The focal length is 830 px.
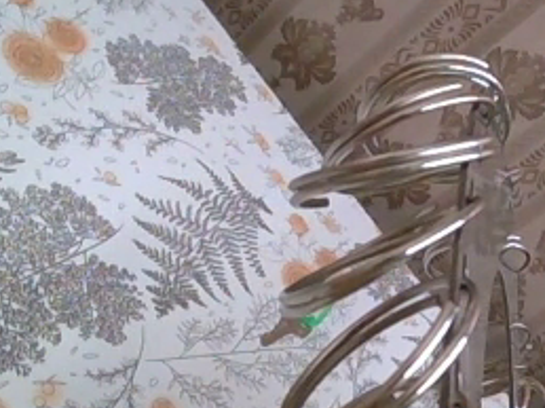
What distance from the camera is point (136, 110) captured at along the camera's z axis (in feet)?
1.989

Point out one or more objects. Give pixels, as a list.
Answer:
- split rings (402, 263)

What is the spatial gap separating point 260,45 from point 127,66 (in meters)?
0.198

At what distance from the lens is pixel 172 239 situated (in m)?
0.554

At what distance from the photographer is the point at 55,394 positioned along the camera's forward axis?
1.443ft

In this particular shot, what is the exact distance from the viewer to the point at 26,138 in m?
0.527

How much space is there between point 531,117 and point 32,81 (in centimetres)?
38.8

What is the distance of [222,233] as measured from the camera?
59.0cm

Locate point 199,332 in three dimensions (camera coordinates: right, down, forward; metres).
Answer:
(-0.044, 0.081, 0.524)

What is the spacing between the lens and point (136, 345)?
48.9 centimetres

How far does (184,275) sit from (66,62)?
0.169 m

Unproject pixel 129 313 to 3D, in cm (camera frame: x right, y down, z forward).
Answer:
(-8.2, 6.5, 49.8)

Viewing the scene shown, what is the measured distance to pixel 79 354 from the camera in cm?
46.1

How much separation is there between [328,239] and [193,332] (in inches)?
7.07

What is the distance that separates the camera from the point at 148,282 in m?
0.522
